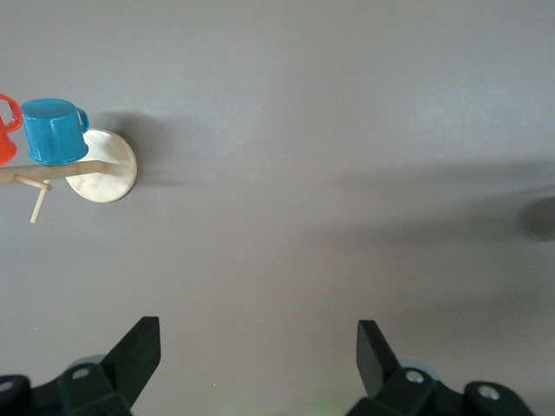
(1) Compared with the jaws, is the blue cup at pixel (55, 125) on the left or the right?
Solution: left
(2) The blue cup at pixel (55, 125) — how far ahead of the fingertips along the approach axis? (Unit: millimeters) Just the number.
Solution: 284
